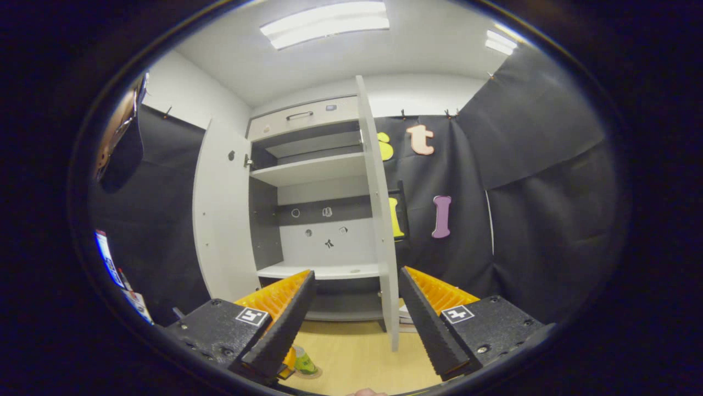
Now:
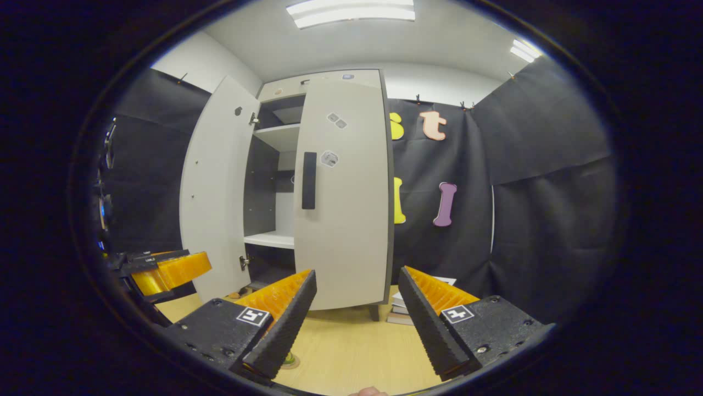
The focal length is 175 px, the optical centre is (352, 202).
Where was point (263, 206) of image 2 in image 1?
[270, 240]
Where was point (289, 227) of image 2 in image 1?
[295, 257]
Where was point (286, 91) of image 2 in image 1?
[274, 129]
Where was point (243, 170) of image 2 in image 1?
[246, 210]
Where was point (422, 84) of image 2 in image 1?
[406, 96]
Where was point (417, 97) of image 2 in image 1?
[402, 112]
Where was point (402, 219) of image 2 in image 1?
[401, 236]
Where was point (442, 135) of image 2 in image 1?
[431, 149]
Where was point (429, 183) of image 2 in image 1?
[423, 199]
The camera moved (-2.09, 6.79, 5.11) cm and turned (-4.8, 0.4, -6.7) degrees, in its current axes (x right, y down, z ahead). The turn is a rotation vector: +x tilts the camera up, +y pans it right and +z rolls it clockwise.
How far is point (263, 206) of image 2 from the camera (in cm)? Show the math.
Match in image 1: (270, 240)
Lens distortion: too large to triangulate
Depth by eye ≈ 71.0 cm
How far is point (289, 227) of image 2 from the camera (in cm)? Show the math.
Match in image 1: (295, 257)
Lens distortion: too large to triangulate
Depth by eye ≈ 82.4 cm
